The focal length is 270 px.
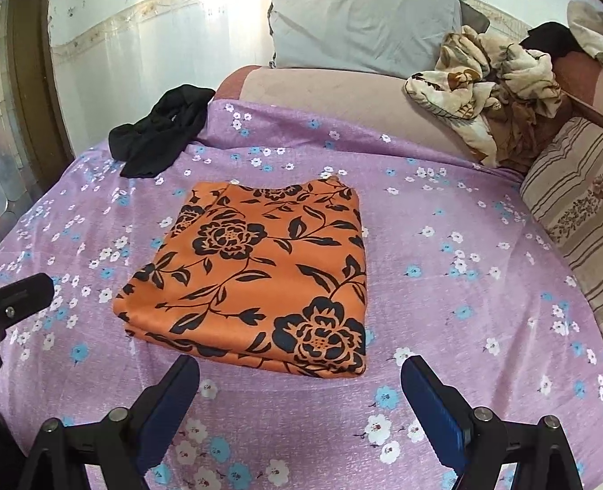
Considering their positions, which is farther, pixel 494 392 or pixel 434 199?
pixel 434 199

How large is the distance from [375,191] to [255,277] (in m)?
0.323

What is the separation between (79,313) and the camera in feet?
0.849

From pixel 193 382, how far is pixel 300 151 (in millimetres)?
553

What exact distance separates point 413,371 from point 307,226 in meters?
0.236

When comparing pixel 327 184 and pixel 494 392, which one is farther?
pixel 327 184

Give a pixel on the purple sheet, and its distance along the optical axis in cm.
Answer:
(448, 304), 28.9 cm

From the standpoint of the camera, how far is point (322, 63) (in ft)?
2.148

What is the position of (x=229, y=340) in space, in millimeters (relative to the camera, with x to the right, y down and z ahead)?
(-59, 77, 208)

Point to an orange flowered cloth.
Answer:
(247, 282)

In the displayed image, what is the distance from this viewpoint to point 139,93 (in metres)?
0.852

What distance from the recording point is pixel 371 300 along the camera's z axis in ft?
0.962

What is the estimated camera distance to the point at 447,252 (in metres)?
0.361

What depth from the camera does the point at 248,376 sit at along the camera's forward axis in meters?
0.219

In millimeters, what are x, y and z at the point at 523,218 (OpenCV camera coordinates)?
(495, -79, 464)

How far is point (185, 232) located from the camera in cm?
30.1

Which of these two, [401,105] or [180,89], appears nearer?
[401,105]

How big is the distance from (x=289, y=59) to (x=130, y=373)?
81.8 centimetres

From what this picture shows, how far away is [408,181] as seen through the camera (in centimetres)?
53.3
